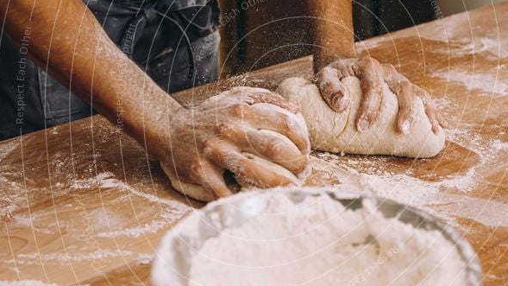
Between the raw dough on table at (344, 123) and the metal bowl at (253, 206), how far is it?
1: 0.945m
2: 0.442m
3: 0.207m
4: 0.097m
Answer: 3
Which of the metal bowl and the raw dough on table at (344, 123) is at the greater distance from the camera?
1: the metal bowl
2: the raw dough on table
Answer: 2
